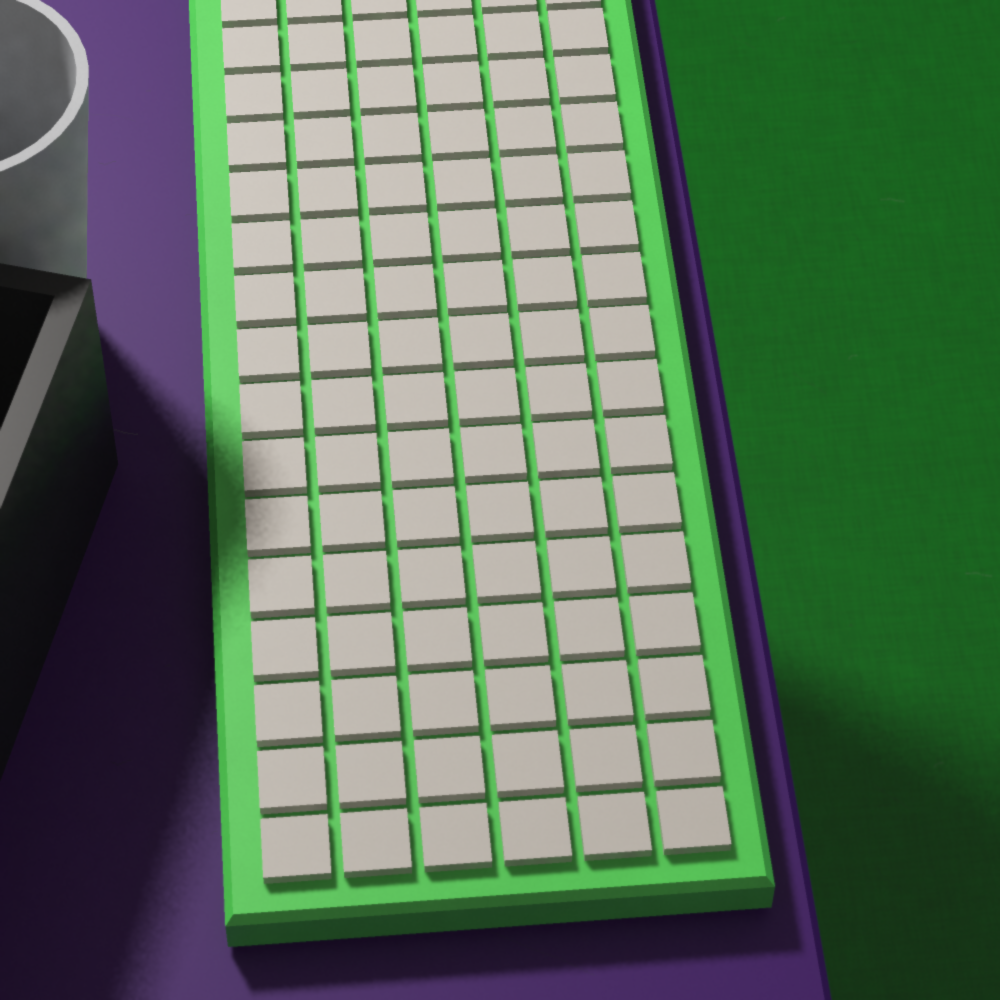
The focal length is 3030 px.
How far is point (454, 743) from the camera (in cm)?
73.5
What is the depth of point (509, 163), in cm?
84.9
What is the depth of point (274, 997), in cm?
71.3
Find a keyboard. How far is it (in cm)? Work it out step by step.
Location: (456, 481)
Edges: (207, 473), (703, 451)
Apparent size = √((703 - 207)² + (473 - 451)²) = 496 px
Real size ≈ 12.9 cm
Distance = focal length × real size / apparent size = 3030 × 12.9 / 496 = 78.8 cm
